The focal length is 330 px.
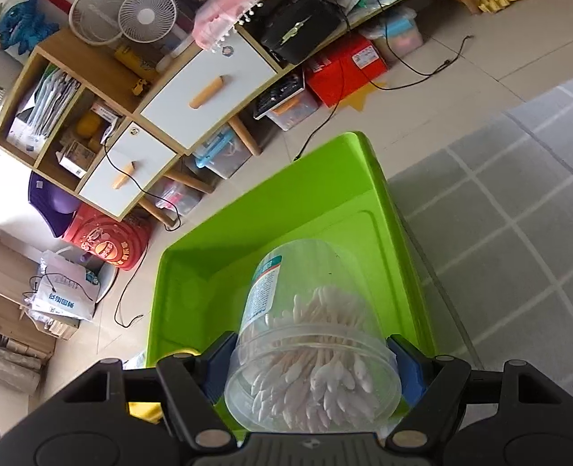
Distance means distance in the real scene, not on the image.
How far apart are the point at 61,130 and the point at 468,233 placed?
4.035 feet

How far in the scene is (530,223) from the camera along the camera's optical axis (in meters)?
0.18

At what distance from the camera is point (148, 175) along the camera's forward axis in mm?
1011

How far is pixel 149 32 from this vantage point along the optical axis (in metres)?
0.82

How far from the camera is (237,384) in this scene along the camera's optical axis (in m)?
0.11

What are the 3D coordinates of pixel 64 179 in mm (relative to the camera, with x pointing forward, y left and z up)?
(951, 756, 197)

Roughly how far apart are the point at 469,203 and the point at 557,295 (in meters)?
0.10

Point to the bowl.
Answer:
(147, 413)

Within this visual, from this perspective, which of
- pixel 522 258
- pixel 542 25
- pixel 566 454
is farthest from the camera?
pixel 542 25

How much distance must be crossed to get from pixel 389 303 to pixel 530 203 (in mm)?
127

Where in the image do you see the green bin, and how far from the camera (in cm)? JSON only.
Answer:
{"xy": [290, 210], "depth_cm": 30.5}

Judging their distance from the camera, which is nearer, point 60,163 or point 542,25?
point 542,25

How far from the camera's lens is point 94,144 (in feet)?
3.23

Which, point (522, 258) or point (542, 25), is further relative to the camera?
point (542, 25)

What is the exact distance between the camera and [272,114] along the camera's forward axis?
982mm

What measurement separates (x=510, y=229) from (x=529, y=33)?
86.8cm

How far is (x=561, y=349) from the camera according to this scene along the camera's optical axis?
13.5cm

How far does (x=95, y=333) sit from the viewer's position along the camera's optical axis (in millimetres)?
1366

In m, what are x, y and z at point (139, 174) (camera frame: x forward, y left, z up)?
(0.999, 0.473, 0.194)
